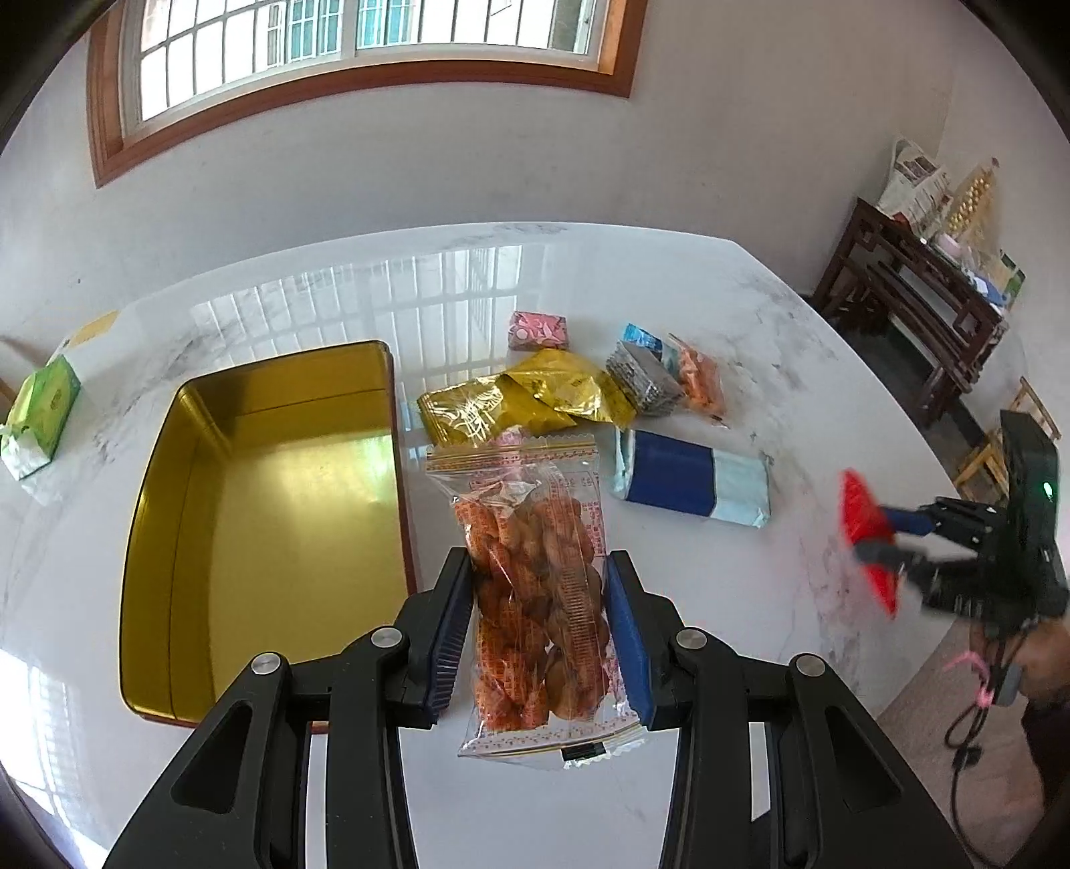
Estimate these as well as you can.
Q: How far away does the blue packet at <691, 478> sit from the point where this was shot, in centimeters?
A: 25.9cm or so.
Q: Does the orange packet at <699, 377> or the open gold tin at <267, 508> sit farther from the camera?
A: The orange packet, I'd say.
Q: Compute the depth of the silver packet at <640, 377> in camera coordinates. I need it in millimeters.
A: It's about 300mm away.
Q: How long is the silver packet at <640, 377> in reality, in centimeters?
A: 7.0cm.
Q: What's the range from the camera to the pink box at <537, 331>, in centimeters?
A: That's 33.6cm.
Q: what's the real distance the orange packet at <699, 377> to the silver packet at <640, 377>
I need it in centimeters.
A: It comes to 6.1cm.
